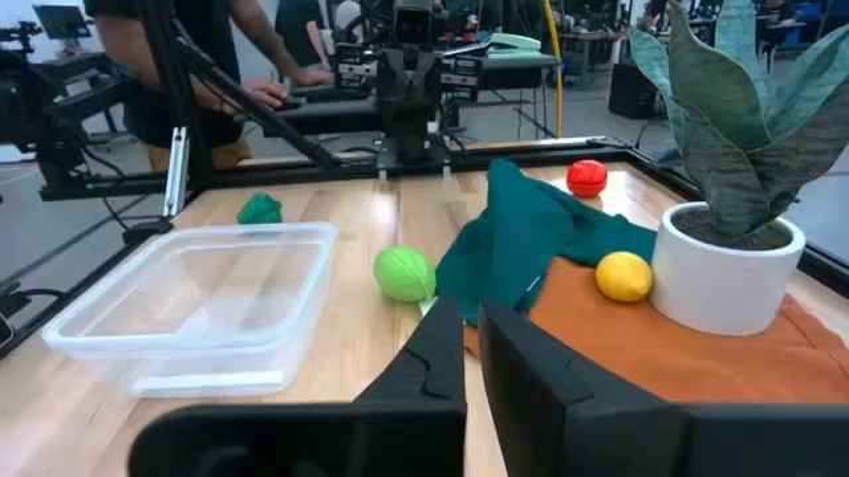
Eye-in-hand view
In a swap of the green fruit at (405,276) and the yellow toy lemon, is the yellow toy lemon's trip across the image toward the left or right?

Left

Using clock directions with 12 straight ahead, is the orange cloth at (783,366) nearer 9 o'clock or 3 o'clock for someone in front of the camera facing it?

9 o'clock

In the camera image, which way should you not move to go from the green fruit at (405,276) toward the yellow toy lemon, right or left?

Left

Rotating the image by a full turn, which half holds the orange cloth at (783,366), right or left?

Right

